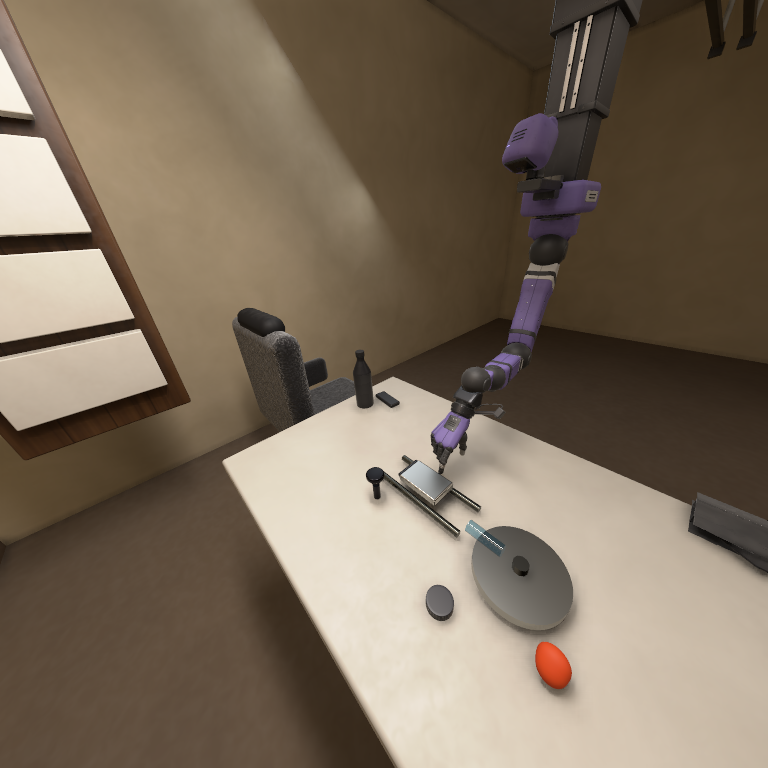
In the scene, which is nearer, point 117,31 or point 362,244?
point 117,31

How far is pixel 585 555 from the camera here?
1.945ft

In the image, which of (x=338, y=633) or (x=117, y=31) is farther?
(x=117, y=31)

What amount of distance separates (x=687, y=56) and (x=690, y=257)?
1.777 metres

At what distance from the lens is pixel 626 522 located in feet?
2.136

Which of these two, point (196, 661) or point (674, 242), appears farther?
point (674, 242)

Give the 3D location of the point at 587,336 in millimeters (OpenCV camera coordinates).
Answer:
(2783, -650, 3795)

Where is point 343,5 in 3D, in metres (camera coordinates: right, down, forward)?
(-0.267, -2.499, 1.832)

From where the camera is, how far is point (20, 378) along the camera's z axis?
94.1 centimetres

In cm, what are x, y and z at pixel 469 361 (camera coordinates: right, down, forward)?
(102.4, -27.0, 332.4)

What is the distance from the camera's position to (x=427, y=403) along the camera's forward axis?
114.1cm

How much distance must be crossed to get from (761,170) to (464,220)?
100.90 inches

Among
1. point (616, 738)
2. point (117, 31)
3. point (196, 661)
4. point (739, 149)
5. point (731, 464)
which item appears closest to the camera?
point (616, 738)

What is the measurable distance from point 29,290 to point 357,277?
2.032 meters

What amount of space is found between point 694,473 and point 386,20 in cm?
376.5

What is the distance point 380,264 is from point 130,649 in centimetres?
292.9

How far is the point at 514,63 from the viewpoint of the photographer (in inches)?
121.18

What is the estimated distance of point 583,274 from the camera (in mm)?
3702

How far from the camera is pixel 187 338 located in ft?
6.028

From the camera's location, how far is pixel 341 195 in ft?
7.323

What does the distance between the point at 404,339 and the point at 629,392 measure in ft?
7.325

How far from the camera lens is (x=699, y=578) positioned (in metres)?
0.544

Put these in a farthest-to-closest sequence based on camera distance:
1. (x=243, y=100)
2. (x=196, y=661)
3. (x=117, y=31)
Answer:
(x=243, y=100), (x=117, y=31), (x=196, y=661)
